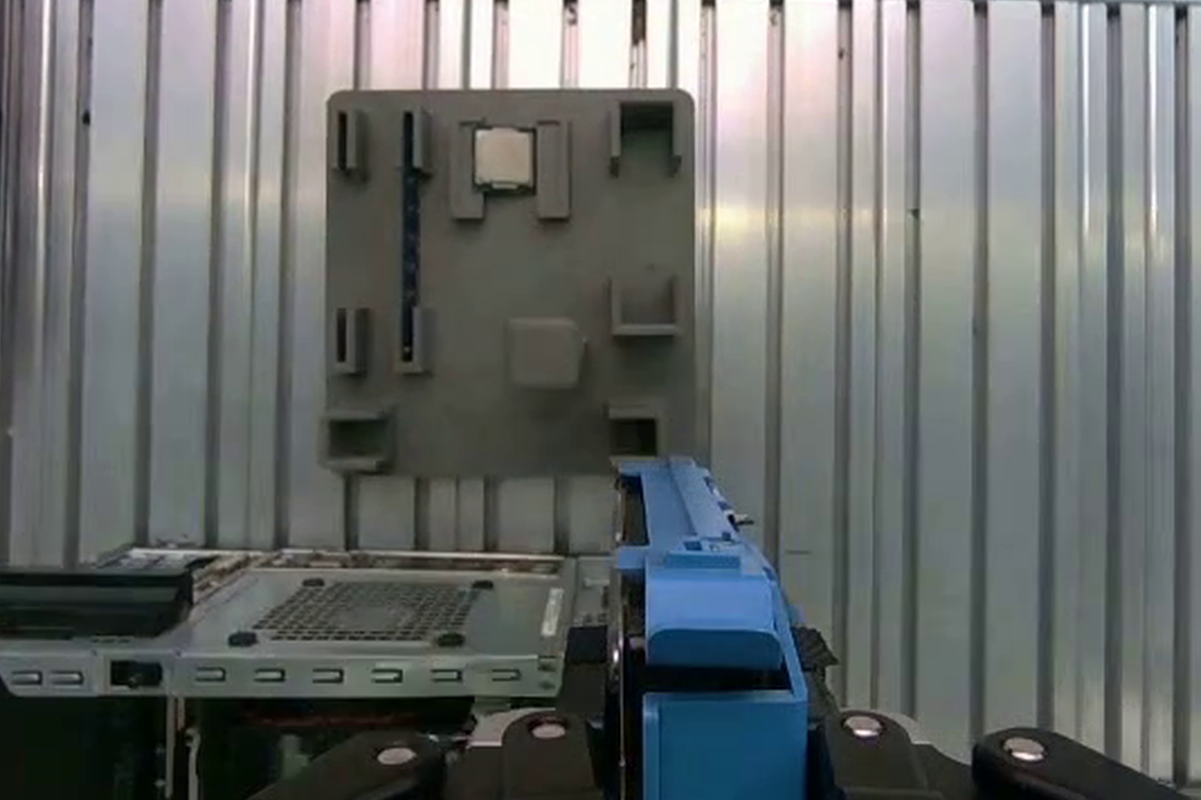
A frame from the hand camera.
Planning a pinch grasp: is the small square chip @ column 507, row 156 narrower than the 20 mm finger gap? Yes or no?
no
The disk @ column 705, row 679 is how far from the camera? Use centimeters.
about 11.9 cm
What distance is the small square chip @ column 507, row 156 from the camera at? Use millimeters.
about 495 mm
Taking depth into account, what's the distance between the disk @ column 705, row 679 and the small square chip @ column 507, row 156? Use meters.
about 0.409 m
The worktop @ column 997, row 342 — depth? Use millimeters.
about 514 mm
